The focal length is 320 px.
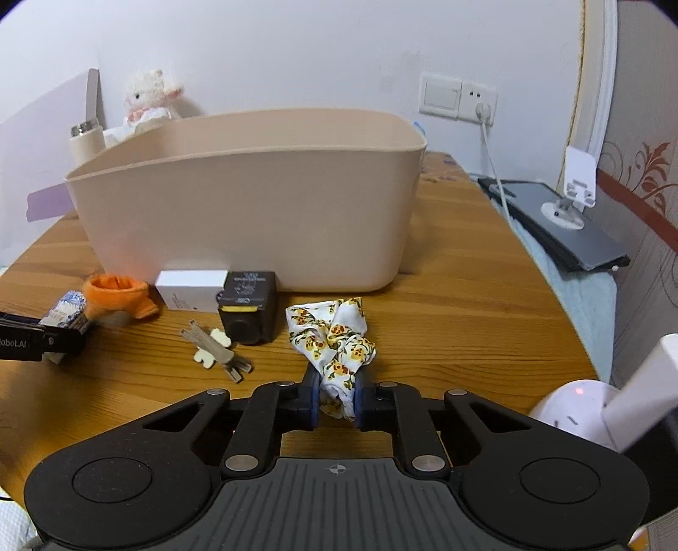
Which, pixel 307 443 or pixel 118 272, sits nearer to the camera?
pixel 307 443

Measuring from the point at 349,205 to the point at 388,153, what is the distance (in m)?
0.041

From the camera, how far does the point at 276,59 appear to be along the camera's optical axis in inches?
20.38

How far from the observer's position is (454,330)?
0.745 feet

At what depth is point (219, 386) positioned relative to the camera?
0.607ft

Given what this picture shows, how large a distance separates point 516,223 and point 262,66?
60.8 centimetres

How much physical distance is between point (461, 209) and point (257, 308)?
32.5 cm

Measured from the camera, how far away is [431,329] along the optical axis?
8.96 inches

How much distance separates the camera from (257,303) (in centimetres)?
19.6

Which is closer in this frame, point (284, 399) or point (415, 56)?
point (284, 399)

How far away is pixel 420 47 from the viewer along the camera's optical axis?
48.4 centimetres

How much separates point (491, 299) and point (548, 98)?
63.9 cm

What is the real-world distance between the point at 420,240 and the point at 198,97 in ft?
2.022

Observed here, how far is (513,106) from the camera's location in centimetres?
54.1

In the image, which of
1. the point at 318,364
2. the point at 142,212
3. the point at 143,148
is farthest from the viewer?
the point at 143,148

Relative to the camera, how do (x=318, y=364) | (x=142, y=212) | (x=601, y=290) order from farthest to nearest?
(x=601, y=290) > (x=142, y=212) > (x=318, y=364)

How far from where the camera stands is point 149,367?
191 millimetres

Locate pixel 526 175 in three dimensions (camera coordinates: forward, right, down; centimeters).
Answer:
(64.9, 46.9, -30.5)

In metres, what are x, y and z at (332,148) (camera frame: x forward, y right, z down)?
(0.162, -0.003, -0.083)

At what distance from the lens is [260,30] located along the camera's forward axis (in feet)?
1.537

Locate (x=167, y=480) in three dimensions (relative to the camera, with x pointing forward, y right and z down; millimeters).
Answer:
(47, -33, 35)

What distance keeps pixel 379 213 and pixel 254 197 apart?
7.8cm

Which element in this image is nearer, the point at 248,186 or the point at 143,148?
the point at 248,186
